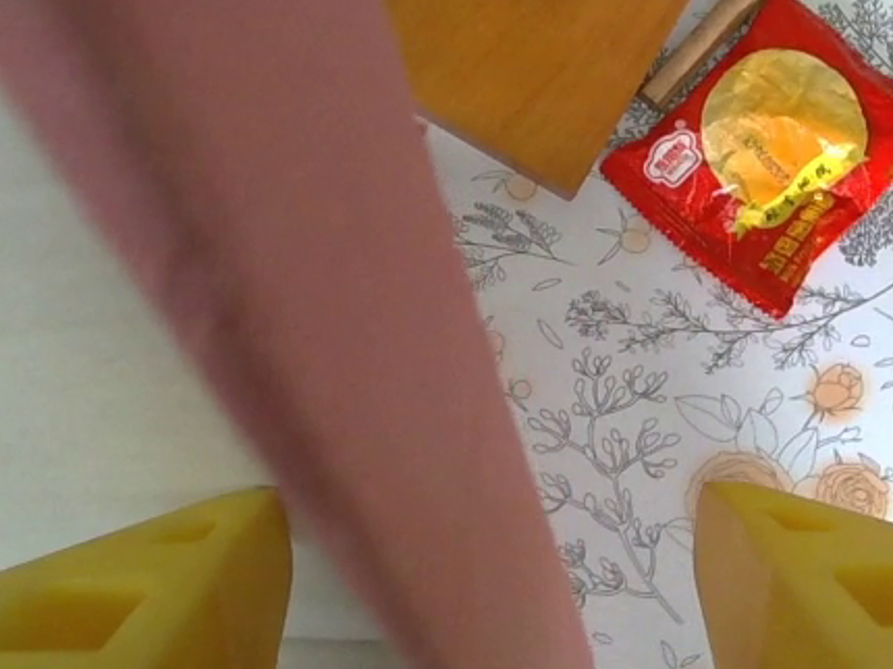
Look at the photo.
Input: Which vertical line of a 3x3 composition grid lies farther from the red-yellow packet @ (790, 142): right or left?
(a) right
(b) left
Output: (b)
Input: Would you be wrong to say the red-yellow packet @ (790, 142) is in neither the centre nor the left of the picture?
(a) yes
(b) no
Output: (b)
